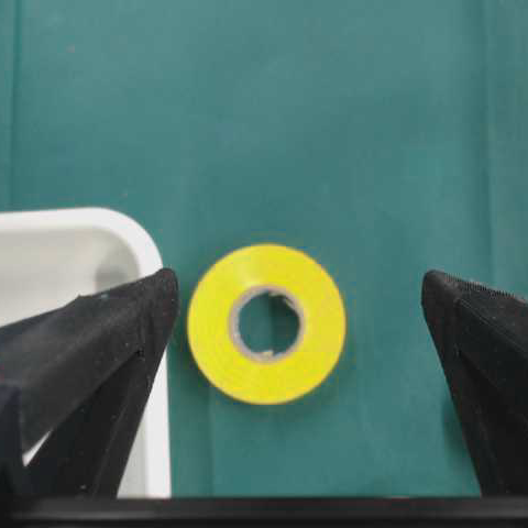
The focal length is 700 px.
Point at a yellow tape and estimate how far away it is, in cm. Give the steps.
Location: (255, 378)
Edge pixels: (210, 380), (322, 268)
Size in pixels = sqrt((322 - 210)**2 + (380 - 268)**2) = 158 px
Real size ~ 7.4 cm
Distance from the camera = focal length * real size / size in pixels = 700 * 7.4 / 158 = 32.8 cm
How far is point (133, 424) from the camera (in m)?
0.137
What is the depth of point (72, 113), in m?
0.361
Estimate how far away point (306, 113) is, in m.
0.359
